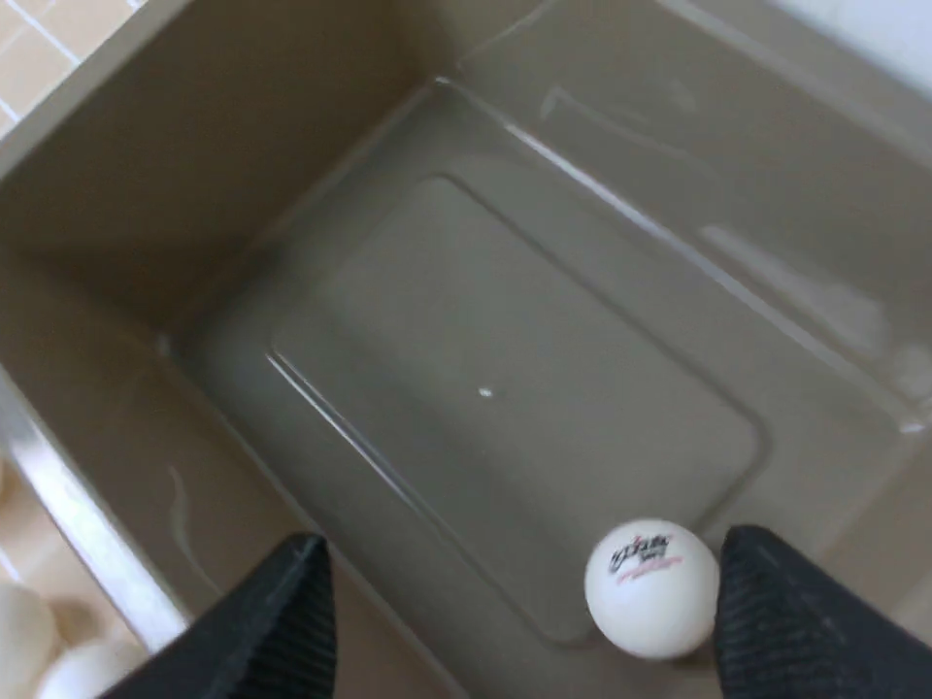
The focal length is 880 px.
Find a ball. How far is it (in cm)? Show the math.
Pixel: (653, 571)
Opposite edges: (642, 657), (659, 519)
Apparent size = √((659 - 642)² + (657 - 519)²) = 139 px
True size ≈ 4.0 cm
Distance = focal length × true size / apparent size = 880 × 4.0 / 139 = 25.3 cm
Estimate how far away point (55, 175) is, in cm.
30.5
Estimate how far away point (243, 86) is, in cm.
33.2
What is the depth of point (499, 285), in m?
0.338
